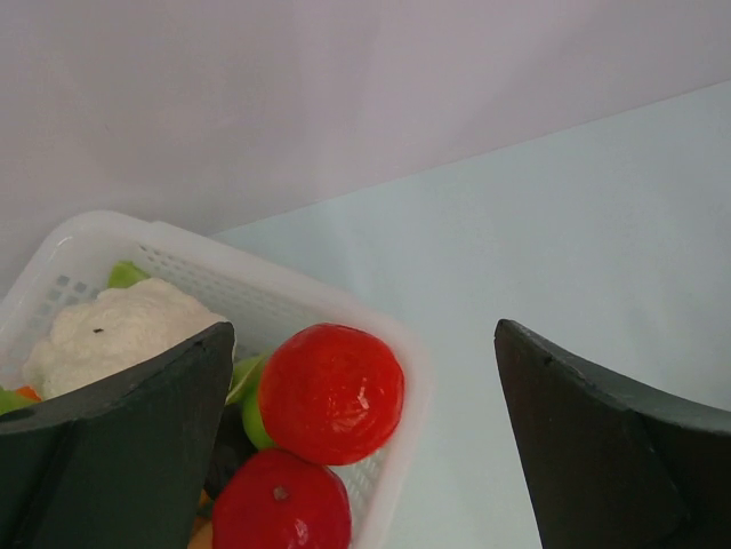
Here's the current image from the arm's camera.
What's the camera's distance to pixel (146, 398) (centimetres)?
Estimated at 9.0 centimetres.
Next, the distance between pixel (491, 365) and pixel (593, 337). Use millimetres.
roughly 86 millimetres
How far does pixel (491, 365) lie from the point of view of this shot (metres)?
The camera is 0.355 metres from pixel (491, 365).
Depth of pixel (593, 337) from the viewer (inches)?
About 14.1 inches.
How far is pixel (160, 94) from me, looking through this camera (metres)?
About 0.230 metres from the camera.
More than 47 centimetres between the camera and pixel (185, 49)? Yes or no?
no
